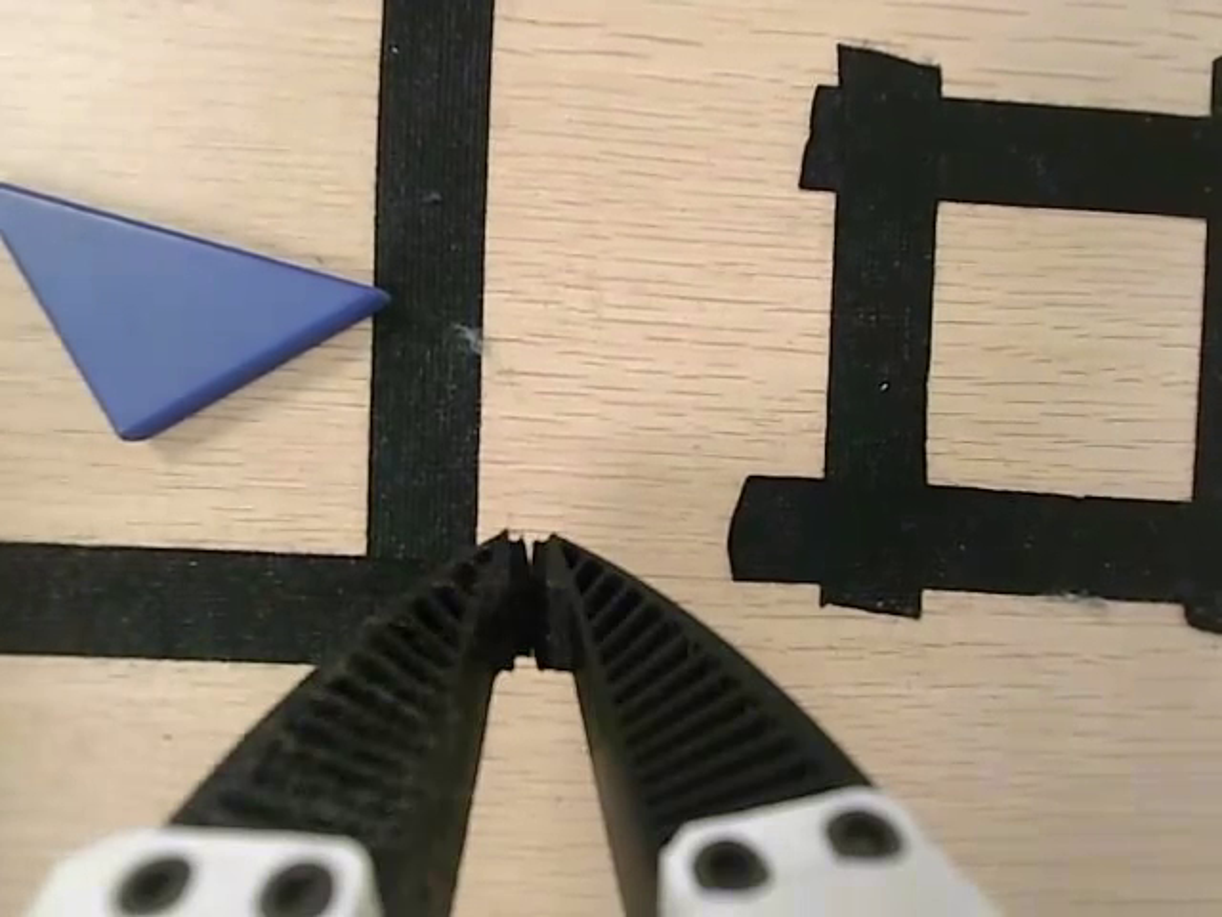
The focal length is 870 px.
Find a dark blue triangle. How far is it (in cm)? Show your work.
Pixel: (174, 316)
Edges: (139, 439), (195, 237)
Apparent size = sqrt((195 - 139)^2 + (439 - 237)^2) = 210 px
Physical size ≈ 3.3 cm
Distance = focal length * physical size / apparent size = 870 * 3.3 / 210 = 13.7 cm
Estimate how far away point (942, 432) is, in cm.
15.5
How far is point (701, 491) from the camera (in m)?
0.152
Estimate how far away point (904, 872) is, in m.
0.073
